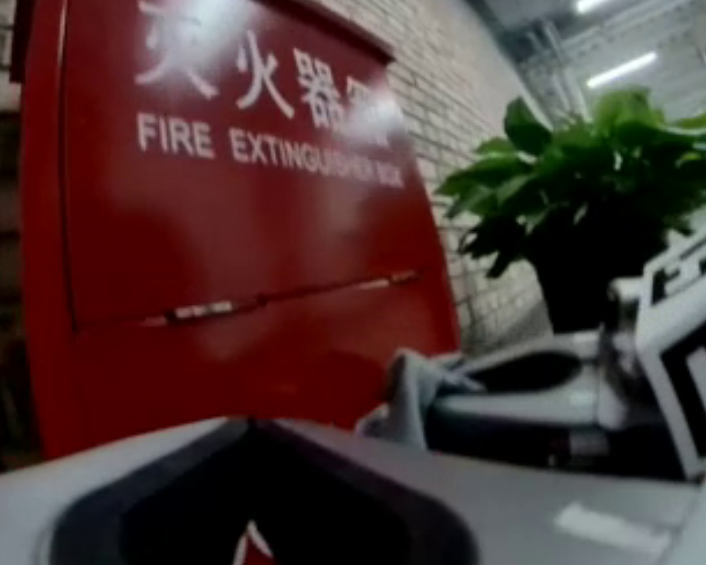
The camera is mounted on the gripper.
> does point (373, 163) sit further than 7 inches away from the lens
Yes.
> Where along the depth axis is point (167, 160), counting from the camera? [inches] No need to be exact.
5 inches.
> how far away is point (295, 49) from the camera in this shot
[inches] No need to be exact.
9 inches.
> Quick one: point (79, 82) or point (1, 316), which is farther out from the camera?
Point (1, 316).
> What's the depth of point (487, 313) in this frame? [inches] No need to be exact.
39 inches.
